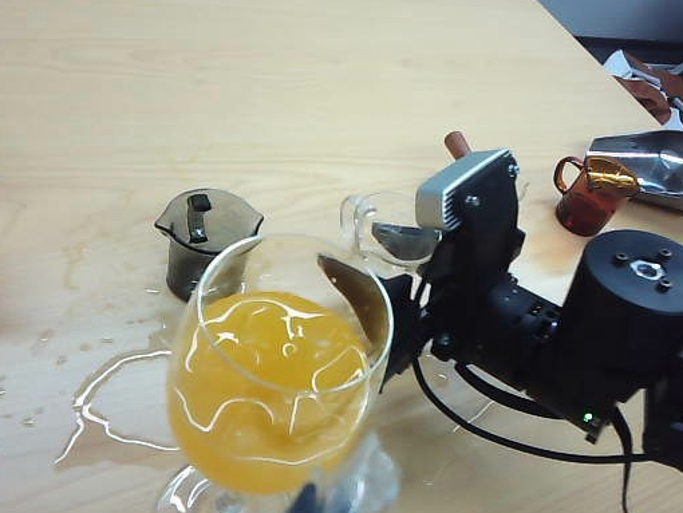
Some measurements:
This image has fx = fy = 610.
> Identify whichever of the spot at pixel [469, 89] and the wet spill at pixel [109, 398] lies farther from the camera.
The spot at pixel [469, 89].
> Identify whichever of the spot at pixel [674, 386] and the metal scoop at pixel [671, 168] lies farther from the camera.
The metal scoop at pixel [671, 168].
> Identify whichever of the spot at pixel [378, 197] and the spot at pixel [473, 223] lies farther from the camera.
The spot at pixel [378, 197].
> Identify whichever of the spot at pixel [253, 7] and the spot at pixel [241, 312] lies farther from the camera.
The spot at pixel [253, 7].
